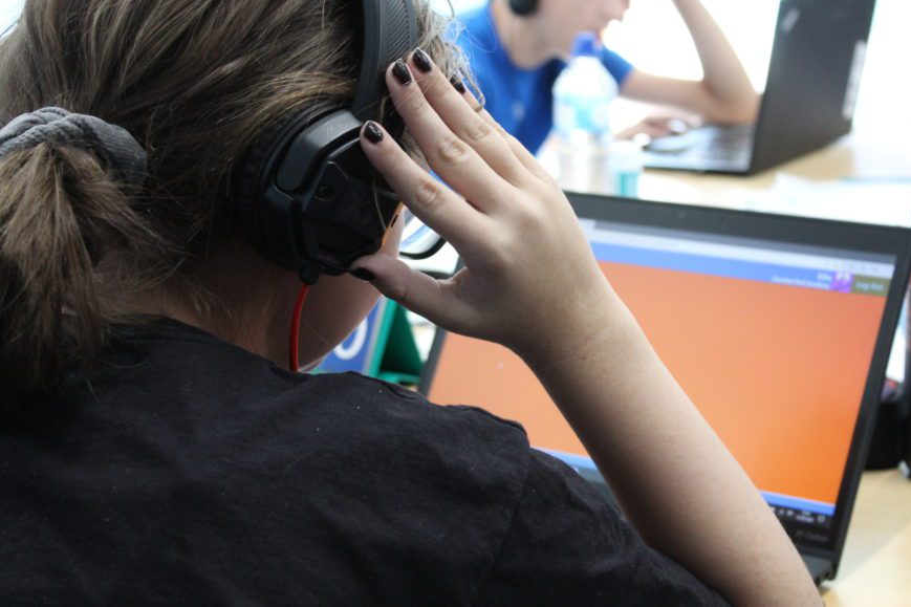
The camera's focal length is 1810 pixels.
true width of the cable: 0.4 cm
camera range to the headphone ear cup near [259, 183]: 96.9 cm
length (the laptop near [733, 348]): 31.3 cm
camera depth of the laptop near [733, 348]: 127.8 cm
